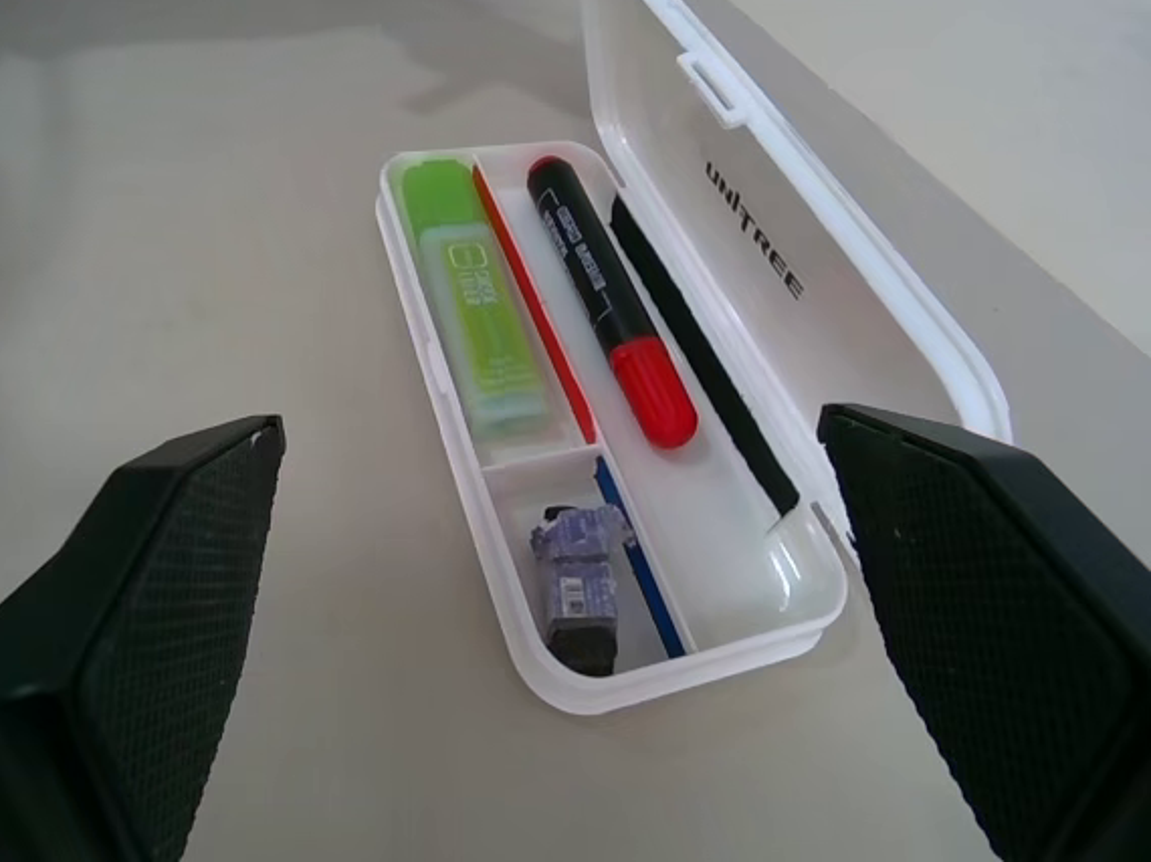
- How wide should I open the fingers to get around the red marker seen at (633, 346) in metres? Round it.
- The red marker seen at (633, 346): about 0.02 m.
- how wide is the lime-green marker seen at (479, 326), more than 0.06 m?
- no
